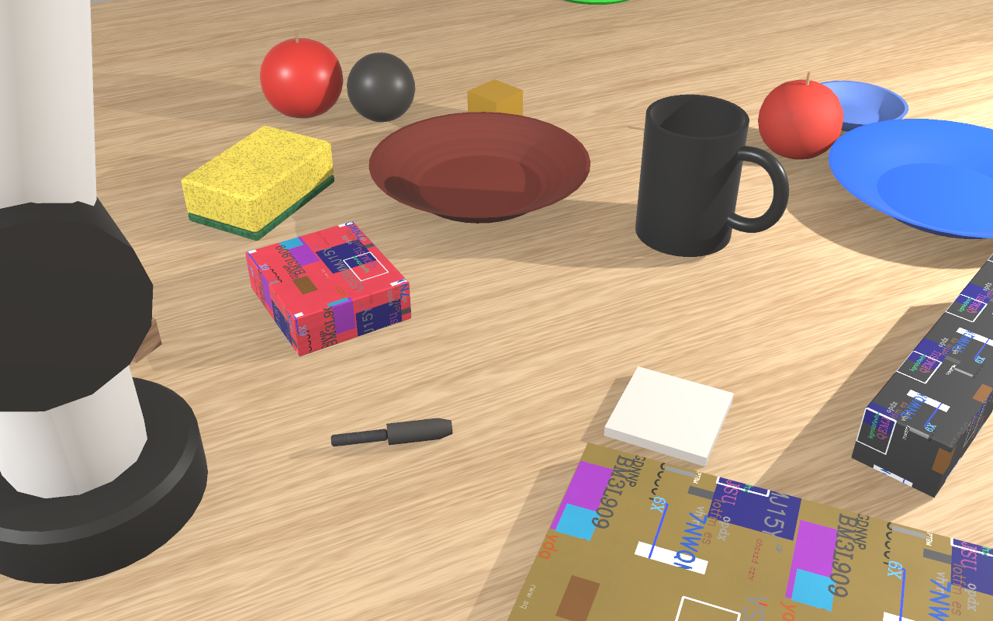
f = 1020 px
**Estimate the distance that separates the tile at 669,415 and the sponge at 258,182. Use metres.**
0.336 meters

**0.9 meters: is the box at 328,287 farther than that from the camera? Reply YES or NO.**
NO

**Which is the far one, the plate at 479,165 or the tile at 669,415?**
The plate

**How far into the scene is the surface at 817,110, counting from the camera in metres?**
0.770 meters

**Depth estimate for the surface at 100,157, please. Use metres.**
0.814 meters

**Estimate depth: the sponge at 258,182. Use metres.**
0.712 meters

